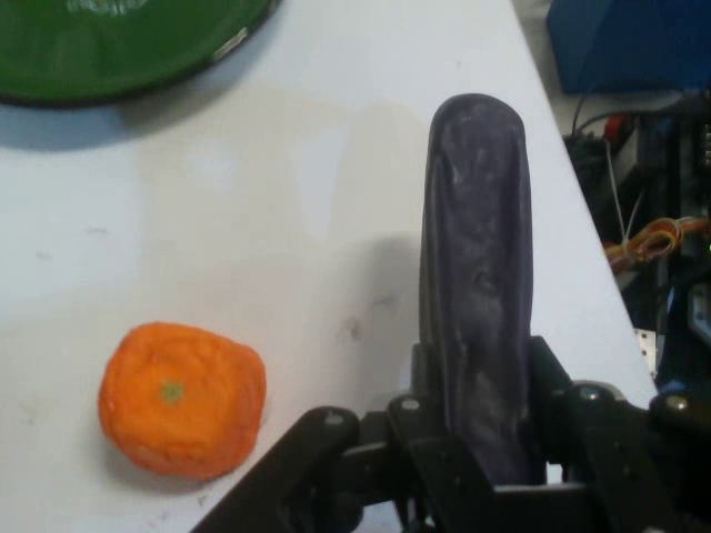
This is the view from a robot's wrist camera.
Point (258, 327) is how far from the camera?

30.6 cm

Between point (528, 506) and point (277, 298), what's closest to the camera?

point (528, 506)

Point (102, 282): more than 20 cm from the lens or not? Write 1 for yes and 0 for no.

1

